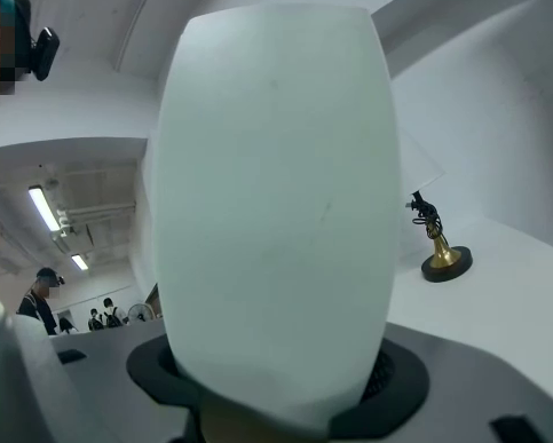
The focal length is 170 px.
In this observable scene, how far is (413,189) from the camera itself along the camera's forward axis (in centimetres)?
31.2

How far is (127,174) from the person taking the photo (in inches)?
89.87

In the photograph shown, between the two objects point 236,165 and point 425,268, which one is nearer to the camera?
point 236,165

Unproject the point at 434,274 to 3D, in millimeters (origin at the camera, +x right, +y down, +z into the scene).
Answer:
(386, 126, 323)

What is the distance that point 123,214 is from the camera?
2.684 metres

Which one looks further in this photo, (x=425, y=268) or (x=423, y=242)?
(x=423, y=242)

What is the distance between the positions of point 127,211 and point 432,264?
3.974 metres

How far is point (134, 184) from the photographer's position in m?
2.476

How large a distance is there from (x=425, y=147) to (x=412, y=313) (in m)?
0.509

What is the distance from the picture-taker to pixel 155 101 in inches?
48.58

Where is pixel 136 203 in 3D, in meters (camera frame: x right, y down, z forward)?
(-2.420, -0.330, 2.510)

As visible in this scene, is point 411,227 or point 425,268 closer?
point 425,268

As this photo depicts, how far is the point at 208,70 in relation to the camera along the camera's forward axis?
44mm

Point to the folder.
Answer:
(279, 200)

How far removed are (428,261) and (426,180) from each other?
0.765 feet

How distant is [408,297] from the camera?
1.124 ft

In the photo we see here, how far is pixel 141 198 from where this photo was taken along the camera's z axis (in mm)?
2254

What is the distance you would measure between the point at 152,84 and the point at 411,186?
2.303 m
